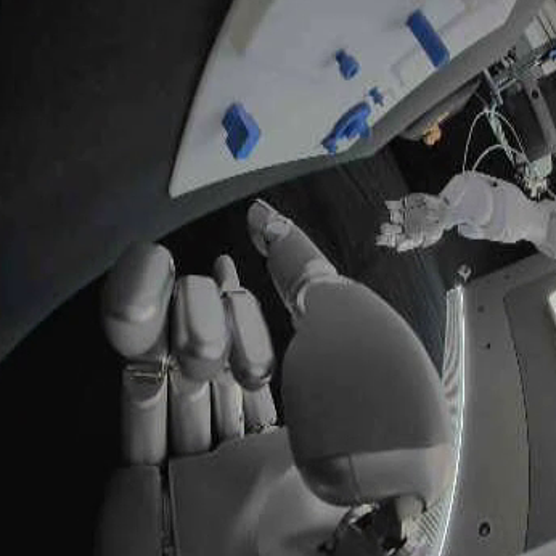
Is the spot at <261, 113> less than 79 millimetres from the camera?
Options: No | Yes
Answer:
No
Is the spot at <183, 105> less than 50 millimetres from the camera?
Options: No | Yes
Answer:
No
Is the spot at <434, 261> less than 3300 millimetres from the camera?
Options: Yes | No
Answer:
Yes
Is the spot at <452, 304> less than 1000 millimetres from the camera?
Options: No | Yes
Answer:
No
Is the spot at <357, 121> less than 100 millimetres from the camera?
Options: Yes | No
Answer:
No
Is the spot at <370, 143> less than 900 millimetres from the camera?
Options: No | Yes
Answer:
Yes
